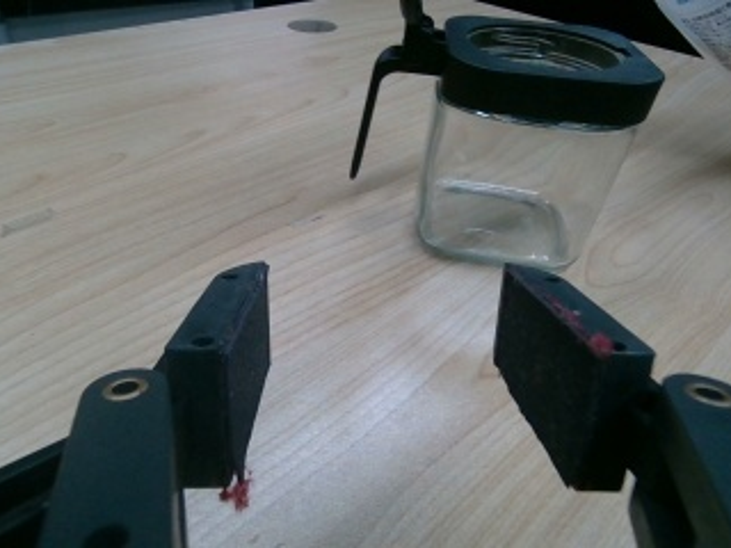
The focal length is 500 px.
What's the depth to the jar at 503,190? 19.3 cm
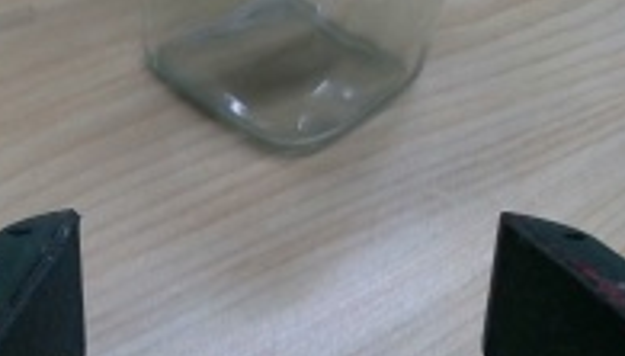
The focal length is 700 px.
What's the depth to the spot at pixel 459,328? 16.6 cm
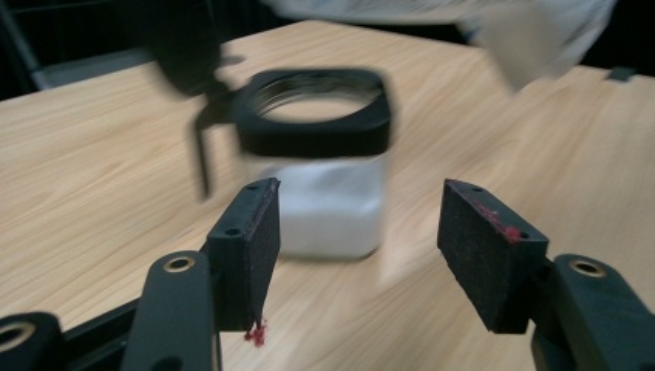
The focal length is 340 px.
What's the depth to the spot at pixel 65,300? 16.9 cm
